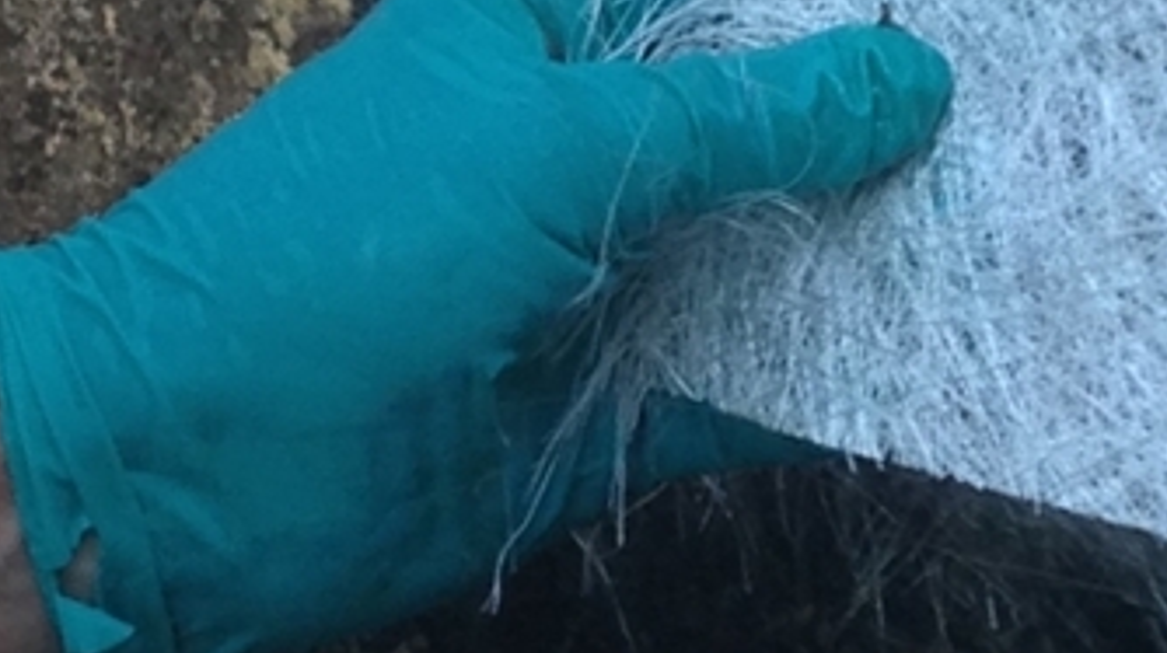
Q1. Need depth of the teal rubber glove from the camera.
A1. Roughly 696 mm.

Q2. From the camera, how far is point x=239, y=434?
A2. Roughly 701 mm.

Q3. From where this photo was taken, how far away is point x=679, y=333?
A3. Roughly 727 mm.

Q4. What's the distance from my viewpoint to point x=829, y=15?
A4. Roughly 715 mm.

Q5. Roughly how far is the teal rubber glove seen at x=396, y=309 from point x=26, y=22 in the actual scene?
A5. Roughly 260 mm.

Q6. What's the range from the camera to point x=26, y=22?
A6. Roughly 923 mm.

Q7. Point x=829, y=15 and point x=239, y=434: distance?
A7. Roughly 129 mm.

